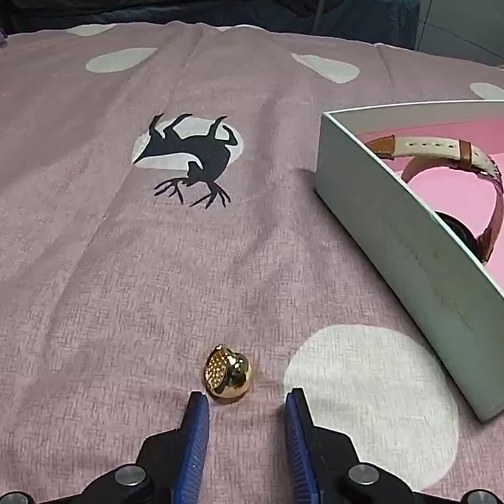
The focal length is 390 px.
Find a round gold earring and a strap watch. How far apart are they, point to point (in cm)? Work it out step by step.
Round gold earring: pixel (228, 374), depth ≈ 12.6 cm
Strap watch: pixel (442, 151), depth ≈ 14.0 cm
Gap in the image plane ≈ 12.1 cm
Depth gap = 14.0 − 12.6 = 1.4 cm
Total distance = √(gap in the image plane² + depth gap²) = √(12.1² + 1.4²) = 12.2 cm
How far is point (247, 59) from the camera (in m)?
0.312
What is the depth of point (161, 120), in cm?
23.8
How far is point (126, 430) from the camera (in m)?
0.115
